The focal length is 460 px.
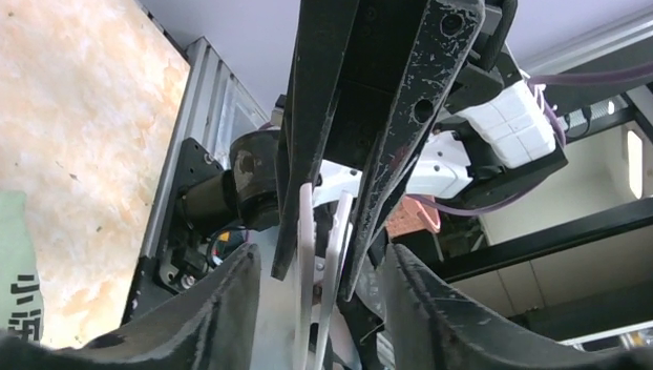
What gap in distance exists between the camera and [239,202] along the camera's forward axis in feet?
1.408

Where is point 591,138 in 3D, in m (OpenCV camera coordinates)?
(2.787, -0.491, 4.774)

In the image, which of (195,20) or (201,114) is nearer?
(201,114)

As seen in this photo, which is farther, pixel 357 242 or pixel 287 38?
pixel 287 38

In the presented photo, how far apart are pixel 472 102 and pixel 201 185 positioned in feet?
0.958

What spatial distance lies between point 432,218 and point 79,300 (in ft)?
2.430

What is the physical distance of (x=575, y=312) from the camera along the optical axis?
4418 mm

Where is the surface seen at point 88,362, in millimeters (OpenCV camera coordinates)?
(-22, 16, 41)

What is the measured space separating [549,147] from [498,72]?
0.629 ft

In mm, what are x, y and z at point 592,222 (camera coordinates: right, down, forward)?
(2445, 343, 4154)

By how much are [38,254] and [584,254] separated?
468.5 centimetres

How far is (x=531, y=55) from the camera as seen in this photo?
730 millimetres

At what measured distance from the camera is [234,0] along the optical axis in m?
0.653

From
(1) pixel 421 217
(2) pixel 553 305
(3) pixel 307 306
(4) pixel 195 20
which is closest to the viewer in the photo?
(3) pixel 307 306

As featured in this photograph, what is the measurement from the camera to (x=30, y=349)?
0.037m

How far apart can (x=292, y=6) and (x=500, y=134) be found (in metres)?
0.383

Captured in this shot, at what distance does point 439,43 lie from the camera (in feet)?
0.557

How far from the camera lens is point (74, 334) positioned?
1.075ft

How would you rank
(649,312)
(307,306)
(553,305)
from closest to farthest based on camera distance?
(307,306), (649,312), (553,305)

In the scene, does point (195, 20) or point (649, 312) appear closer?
point (195, 20)

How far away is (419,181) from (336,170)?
3.92 inches

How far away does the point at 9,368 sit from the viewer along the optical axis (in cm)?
3.4

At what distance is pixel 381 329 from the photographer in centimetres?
78.8
